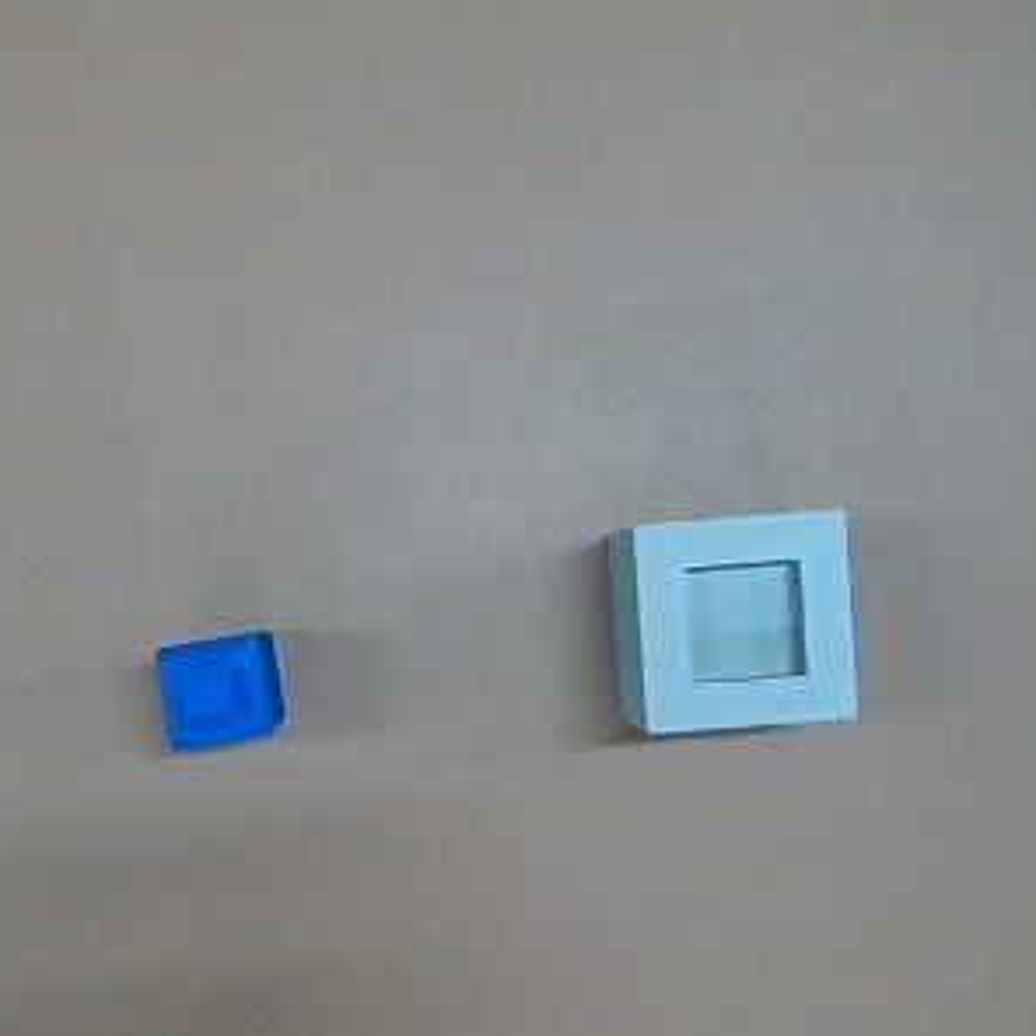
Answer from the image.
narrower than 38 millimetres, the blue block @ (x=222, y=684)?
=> No.
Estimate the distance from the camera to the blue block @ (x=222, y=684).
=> 595 millimetres.
